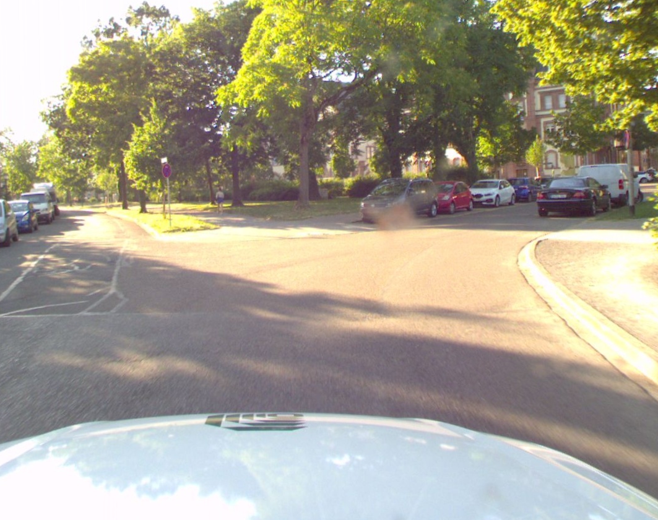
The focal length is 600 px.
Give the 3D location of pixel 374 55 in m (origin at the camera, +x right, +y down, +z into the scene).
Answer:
(1.75, -8.30, 24.32)

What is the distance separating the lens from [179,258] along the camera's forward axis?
1307 centimetres

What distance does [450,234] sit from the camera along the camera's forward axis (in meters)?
16.8

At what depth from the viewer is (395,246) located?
14359mm

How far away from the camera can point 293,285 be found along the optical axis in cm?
910

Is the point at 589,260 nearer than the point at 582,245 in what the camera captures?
Yes

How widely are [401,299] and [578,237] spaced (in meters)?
8.68

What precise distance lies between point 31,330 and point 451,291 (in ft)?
17.7

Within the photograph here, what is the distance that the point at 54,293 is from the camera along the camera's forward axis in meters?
8.95

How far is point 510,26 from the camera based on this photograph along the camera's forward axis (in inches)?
348

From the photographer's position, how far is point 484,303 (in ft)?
25.6

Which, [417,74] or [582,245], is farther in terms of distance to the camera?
[417,74]

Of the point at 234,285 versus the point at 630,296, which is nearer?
the point at 630,296

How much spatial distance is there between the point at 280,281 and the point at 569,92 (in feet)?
18.1

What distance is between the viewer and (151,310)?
24.4 feet

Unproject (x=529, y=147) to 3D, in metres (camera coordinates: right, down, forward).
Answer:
(23.33, -13.55, 74.81)

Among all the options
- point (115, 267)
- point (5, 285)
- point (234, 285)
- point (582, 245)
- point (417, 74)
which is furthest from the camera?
point (417, 74)

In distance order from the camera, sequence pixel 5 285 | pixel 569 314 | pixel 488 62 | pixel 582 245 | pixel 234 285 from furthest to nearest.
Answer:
pixel 488 62 → pixel 582 245 → pixel 5 285 → pixel 234 285 → pixel 569 314

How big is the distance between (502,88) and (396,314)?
122 feet

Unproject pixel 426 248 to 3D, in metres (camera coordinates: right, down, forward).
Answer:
(2.04, -0.30, 13.83)

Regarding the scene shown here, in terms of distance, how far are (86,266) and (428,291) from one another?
723cm

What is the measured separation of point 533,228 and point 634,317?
38.9ft

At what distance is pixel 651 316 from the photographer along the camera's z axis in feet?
21.2
